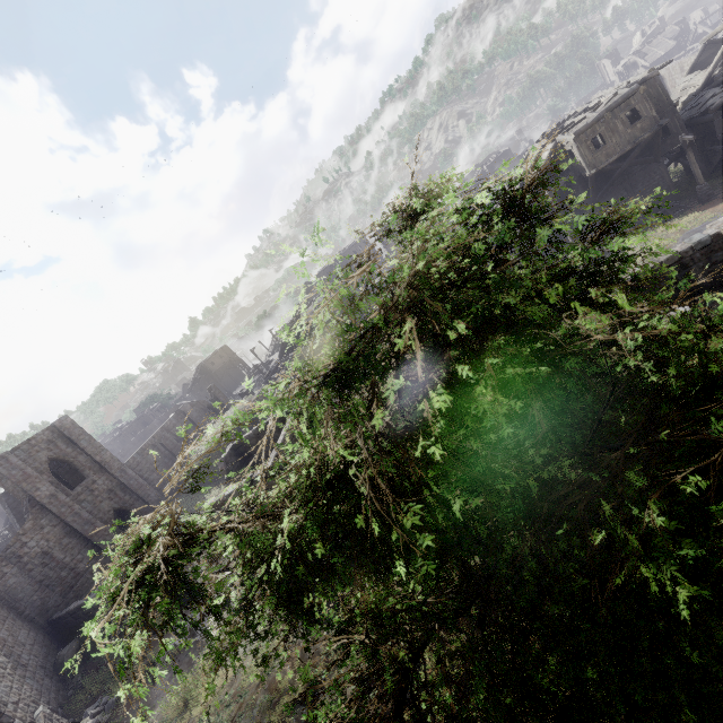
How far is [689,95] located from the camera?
96.5ft

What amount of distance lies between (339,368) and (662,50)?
112203 millimetres

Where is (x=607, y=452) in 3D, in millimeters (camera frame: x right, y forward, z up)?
(1967, 2895, -728)

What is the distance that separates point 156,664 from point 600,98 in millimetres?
46031

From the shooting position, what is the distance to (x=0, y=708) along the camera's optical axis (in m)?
14.1

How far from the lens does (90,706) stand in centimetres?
1636

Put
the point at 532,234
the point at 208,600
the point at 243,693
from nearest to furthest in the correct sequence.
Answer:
the point at 532,234
the point at 208,600
the point at 243,693

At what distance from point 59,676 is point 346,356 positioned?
28231 millimetres

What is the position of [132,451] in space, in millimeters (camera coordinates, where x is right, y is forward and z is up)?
(-33084, 52281, -12989)

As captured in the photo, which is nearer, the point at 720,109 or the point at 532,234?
the point at 532,234

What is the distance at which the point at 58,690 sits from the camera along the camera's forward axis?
58.1 ft

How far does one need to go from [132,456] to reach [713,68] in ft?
185

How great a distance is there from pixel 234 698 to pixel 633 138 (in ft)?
123

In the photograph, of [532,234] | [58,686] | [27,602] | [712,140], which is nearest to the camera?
[532,234]

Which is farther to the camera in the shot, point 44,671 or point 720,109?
point 720,109

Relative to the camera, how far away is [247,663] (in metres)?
12.8

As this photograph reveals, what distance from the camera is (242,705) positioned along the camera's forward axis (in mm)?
10898

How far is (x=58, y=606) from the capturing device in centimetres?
2267

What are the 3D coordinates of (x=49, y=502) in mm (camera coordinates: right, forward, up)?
(-21629, 25031, -9739)

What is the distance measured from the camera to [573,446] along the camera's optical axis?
10.7ft

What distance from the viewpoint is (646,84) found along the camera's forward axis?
25625 mm

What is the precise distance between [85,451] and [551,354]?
35.5m

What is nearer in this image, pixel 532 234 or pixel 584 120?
pixel 532 234
